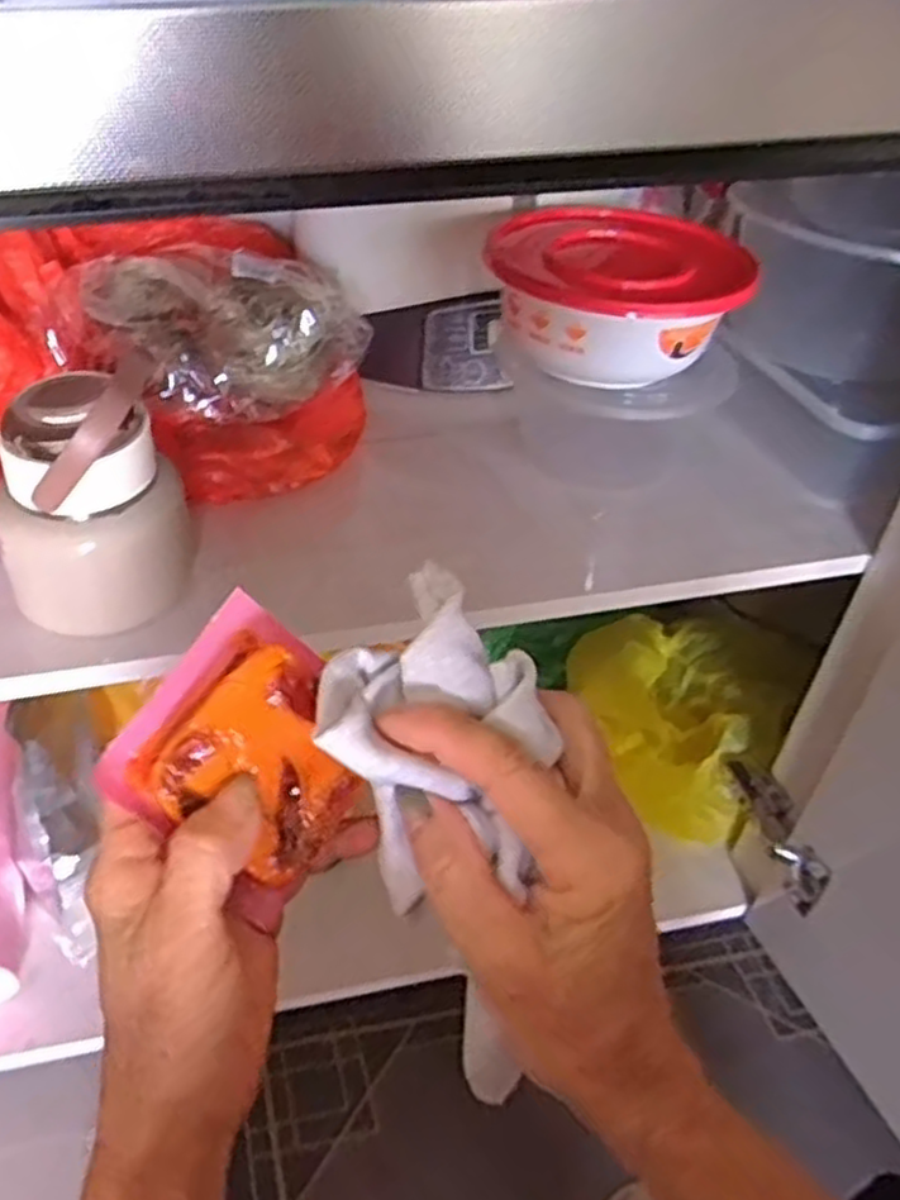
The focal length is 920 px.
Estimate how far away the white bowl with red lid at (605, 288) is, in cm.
61.3
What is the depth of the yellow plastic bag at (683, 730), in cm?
86.3
